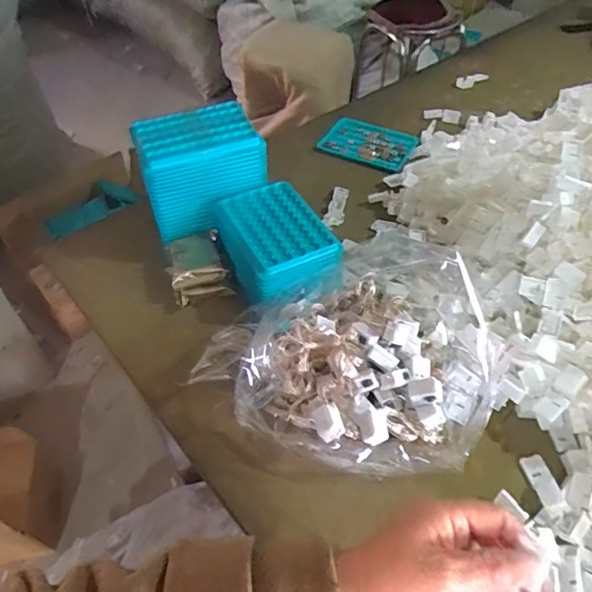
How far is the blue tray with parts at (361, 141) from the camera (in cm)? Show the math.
Endpoints: (326, 132), (410, 158)
Physical size ≈ 13.1 cm
Apparent size = √((410 - 326)² + (158 - 132)²) = 88 px
Focal length ≈ 510 px
Distance from the camera = focal length · physical size / apparent size = 510 · 13.1 / 88 = 75.9 cm
